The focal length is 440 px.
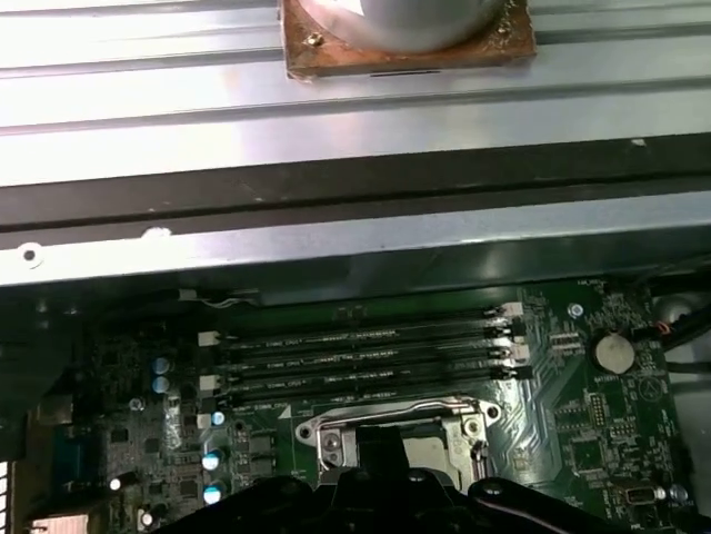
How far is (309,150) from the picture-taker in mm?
266

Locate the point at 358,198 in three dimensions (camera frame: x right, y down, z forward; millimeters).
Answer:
(1, -14, 83)

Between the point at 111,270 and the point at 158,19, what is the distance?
0.268 meters

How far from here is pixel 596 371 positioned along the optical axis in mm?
227

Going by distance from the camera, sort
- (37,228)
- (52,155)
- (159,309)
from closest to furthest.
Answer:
(37,228), (159,309), (52,155)

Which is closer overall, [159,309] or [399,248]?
[399,248]

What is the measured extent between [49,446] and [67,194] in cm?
17.2

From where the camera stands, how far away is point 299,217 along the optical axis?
0.268ft

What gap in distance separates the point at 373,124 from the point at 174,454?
21.3cm

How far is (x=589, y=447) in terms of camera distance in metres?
0.220

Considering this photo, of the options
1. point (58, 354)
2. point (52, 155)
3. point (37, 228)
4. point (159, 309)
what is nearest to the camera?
point (37, 228)

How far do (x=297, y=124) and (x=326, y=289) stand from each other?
114 millimetres

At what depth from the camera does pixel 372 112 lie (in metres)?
0.273

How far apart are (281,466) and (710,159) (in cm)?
20.3

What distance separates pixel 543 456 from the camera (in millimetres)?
218

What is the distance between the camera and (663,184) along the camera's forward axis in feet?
0.281

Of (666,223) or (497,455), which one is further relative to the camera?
(497,455)

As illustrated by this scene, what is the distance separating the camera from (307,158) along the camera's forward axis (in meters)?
0.265

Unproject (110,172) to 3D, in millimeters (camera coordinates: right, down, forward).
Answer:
(-143, -58, 258)

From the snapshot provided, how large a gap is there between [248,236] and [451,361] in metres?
0.166

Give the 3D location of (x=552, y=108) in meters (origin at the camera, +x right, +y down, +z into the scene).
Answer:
(0.126, -0.103, 0.276)

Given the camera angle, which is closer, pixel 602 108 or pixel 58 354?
pixel 58 354

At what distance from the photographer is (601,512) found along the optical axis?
0.215 meters
